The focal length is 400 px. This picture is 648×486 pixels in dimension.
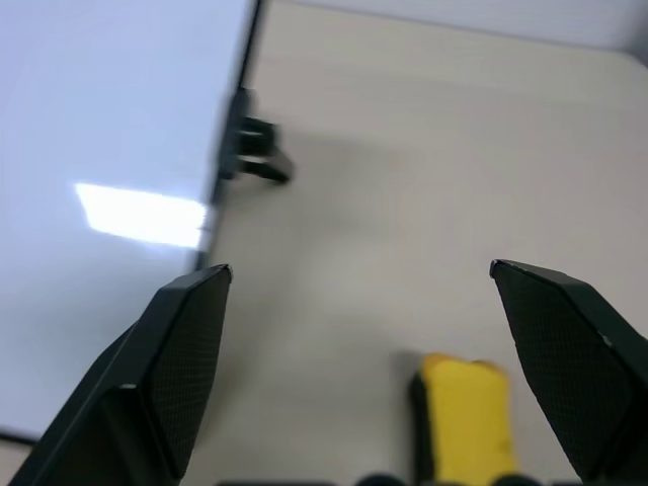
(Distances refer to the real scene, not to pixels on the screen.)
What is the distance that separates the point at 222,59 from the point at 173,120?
0.101ft

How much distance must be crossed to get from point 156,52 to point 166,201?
0.059 m

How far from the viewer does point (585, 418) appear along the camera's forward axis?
69mm

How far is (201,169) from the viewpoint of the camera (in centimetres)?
15.1

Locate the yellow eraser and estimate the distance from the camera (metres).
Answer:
(461, 417), 0.166 metres

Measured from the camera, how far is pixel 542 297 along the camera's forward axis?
0.268 feet

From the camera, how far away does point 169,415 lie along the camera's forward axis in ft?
0.219

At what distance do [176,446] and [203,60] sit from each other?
13.8 centimetres

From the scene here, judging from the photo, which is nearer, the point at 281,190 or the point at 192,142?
the point at 192,142

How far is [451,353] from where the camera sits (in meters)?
0.196

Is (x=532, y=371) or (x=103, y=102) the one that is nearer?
(x=532, y=371)

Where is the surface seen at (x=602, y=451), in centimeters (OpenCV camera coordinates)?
(4.7, 3.4, 6.5)

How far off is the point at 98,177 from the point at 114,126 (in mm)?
21

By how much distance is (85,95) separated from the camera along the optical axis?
0.501 ft

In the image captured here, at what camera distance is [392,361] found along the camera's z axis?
0.193 m

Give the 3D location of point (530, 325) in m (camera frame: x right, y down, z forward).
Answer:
(0.046, 0.018, 0.087)

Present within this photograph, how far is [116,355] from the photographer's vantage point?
0.064 m
